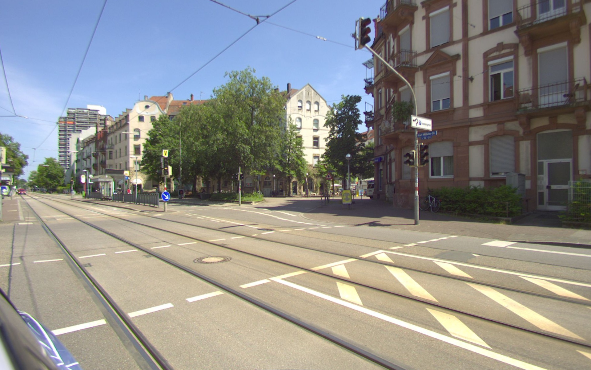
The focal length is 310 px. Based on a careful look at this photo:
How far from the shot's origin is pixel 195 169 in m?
32.5

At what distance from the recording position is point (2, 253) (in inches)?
282

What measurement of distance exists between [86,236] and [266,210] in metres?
13.7

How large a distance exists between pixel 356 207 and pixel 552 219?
39.7 ft

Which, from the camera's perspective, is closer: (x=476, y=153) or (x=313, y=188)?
(x=476, y=153)

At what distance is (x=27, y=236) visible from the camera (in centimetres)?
1014

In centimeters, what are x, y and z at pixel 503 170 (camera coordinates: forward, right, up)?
(1541, 1066, 65)

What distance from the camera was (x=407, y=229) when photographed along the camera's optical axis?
11567mm

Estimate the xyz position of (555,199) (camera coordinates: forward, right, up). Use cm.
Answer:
(1395, 1201, -71)

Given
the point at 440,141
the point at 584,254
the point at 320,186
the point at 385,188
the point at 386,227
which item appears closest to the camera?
the point at 584,254

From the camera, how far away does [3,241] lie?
910 cm

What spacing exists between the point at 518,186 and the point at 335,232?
859 centimetres

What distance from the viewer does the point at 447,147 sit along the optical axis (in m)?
17.2

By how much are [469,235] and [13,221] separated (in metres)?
20.0

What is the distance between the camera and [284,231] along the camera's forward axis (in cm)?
1067

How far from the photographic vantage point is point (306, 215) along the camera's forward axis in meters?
18.4

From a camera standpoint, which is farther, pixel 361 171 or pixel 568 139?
pixel 361 171

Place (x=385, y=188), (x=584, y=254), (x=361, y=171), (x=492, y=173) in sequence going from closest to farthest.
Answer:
(x=584, y=254) < (x=492, y=173) < (x=361, y=171) < (x=385, y=188)

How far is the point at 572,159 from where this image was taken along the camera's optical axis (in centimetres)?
1351

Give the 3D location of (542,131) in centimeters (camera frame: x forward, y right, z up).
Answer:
(1427, 1168, 236)

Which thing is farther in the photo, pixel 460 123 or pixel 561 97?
pixel 460 123

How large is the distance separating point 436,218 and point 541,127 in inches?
249

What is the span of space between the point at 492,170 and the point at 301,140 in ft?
123
